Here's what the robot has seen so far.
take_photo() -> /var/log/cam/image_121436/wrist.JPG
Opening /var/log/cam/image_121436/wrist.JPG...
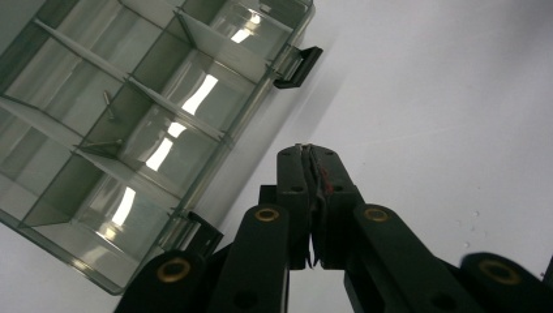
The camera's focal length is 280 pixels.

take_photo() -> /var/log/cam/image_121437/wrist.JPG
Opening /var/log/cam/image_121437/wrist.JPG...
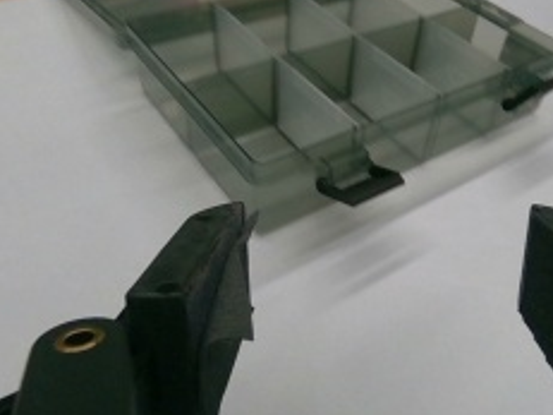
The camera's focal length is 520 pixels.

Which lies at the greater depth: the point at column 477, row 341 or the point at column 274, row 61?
the point at column 274, row 61
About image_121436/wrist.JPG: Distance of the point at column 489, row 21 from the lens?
roughly 21.6 centimetres
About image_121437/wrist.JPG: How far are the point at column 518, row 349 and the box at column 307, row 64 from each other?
roughly 16.4 centimetres
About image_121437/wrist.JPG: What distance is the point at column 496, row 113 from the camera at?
roughly 26.6 centimetres
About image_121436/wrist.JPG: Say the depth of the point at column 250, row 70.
roughly 18.4 centimetres
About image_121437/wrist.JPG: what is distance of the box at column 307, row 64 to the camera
roughly 26.2 centimetres
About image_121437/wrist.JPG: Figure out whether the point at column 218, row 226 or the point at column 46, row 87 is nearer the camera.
the point at column 218, row 226
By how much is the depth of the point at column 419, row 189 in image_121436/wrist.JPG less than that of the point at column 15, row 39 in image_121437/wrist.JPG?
13.7 centimetres
